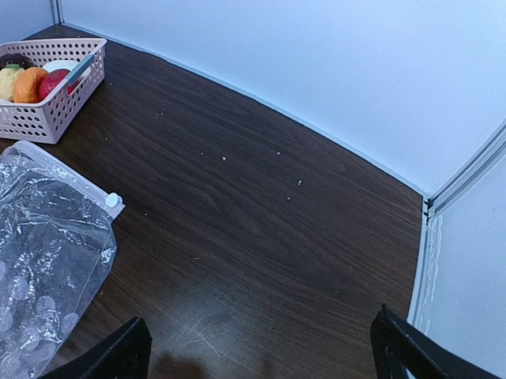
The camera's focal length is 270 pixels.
In tool coordinates, the vertical delta from the gripper's pointing axis to the basket seen at (43, 121) is 58 millimeters up.
For the fingertips to be even with the basket seen at (43, 121), the arm must advance 230 millimeters.
Measured against the claw, the basket seen at (43, 121) lies left.
